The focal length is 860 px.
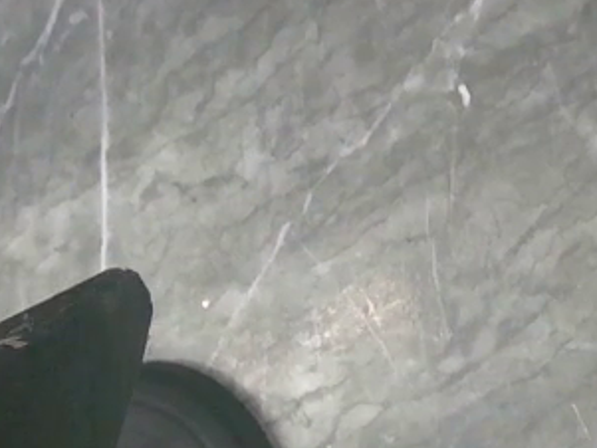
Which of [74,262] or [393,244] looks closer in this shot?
[393,244]

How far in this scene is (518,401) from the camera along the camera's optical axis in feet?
0.955

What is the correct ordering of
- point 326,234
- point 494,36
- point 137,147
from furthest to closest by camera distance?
1. point 137,147
2. point 326,234
3. point 494,36

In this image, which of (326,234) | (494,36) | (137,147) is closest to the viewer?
(494,36)

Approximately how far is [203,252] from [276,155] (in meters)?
0.049

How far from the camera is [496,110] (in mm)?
297

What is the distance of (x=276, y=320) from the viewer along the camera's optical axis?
332 mm

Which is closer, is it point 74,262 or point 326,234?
point 326,234

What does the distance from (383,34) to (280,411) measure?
0.146 meters

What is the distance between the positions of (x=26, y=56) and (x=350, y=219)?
0.552 feet

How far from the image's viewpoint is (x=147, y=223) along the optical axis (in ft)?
1.177

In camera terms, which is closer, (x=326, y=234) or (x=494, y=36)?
(x=494, y=36)

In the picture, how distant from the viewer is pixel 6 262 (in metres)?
0.389

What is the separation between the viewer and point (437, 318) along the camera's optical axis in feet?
0.998

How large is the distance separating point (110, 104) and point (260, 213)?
84mm

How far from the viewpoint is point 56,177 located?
380 mm

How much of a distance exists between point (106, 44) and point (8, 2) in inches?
2.25

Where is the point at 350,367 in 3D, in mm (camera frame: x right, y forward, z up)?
(20, 319, -52)

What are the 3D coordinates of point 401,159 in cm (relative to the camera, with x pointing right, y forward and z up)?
(3.8, 31.2, 2.4)

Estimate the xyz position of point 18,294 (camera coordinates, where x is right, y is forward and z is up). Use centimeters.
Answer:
(-11.7, 38.6, -2.9)

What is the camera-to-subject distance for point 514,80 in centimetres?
29.4

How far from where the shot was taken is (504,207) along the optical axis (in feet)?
0.967

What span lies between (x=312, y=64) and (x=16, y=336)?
23.2 cm
